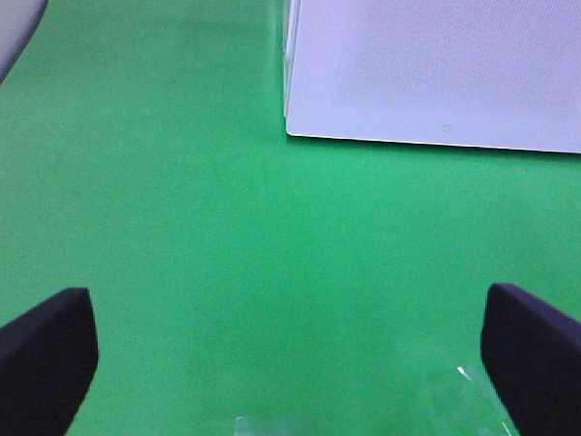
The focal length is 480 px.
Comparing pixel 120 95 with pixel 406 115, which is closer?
pixel 406 115

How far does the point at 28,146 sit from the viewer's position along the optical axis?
49.3 centimetres

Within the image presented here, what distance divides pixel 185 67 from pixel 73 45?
15.0cm

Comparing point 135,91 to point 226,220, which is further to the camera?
point 135,91

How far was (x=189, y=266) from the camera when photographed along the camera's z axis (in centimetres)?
41.1

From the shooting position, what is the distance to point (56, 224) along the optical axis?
434 millimetres

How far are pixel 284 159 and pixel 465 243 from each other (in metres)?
0.192

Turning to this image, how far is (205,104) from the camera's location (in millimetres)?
545

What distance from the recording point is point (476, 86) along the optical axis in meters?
0.448

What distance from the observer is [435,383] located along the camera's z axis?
14.08 inches

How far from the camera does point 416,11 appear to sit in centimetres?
39.4

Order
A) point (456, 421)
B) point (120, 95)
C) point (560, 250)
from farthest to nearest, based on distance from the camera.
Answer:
point (120, 95) > point (560, 250) > point (456, 421)

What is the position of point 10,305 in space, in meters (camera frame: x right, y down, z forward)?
(-0.218, 0.068, 0.383)

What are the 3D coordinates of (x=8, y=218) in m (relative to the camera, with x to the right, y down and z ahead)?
(-0.251, 0.000, 0.435)

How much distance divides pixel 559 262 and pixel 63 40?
24.26 inches

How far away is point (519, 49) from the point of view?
1.373ft

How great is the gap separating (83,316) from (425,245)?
36.1cm

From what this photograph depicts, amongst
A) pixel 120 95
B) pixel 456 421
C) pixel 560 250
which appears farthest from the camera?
pixel 120 95

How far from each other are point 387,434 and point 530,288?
0.583 ft

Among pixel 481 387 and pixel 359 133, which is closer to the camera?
pixel 481 387

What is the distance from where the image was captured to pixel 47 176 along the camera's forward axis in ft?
1.537

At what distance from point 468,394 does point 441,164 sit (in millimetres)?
233

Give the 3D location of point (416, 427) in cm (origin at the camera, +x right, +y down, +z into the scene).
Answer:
(8.6, 14.3, 33.8)
